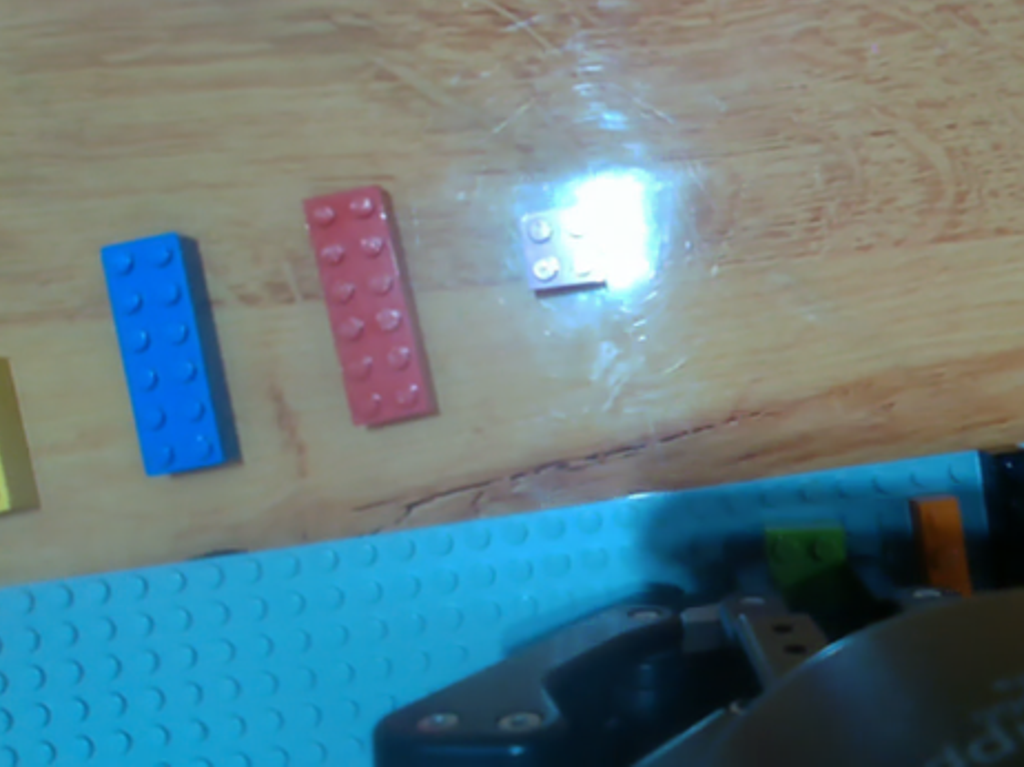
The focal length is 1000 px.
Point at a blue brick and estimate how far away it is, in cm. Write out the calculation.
Position in the image: (160, 309)
Endpoints: (146, 237), (193, 467)
Span in the image = √((193 − 146)² + (467 − 237)²) = 235 px
Physical span ≈ 4.8 cm
Distance = focal length × physical span / span in the image = 1000 × 4.8 / 235 = 20.4 cm
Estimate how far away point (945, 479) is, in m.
0.207
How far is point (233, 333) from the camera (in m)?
0.216
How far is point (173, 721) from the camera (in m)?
0.200
